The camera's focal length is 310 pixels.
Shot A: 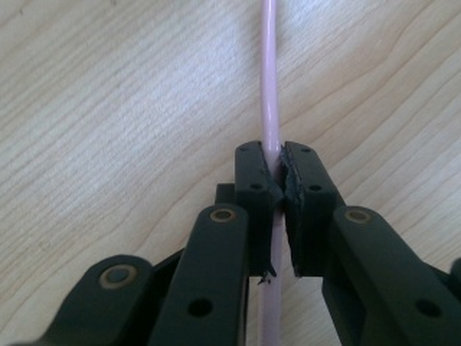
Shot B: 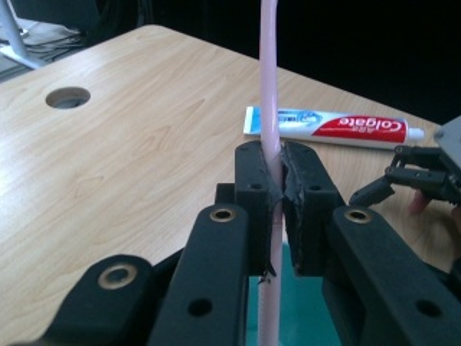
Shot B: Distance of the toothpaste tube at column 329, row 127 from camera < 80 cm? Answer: yes
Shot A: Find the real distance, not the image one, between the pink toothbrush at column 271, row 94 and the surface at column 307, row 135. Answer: 2.7 cm
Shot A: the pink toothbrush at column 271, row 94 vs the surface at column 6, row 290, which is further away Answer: The more distant is the surface at column 6, row 290.
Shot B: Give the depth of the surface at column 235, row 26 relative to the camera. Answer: The camera is 120.2 cm from the surface at column 235, row 26.
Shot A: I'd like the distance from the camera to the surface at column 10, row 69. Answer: 13.0 cm, roughly.
